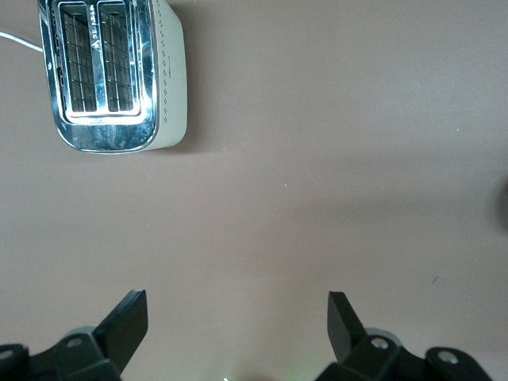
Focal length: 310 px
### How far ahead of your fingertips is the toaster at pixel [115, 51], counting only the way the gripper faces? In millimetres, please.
293 mm

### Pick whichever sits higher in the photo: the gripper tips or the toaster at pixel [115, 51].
the toaster at pixel [115, 51]

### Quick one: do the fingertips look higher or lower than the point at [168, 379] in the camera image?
higher

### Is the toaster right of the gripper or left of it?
left

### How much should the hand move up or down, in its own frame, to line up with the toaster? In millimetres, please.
240 mm up

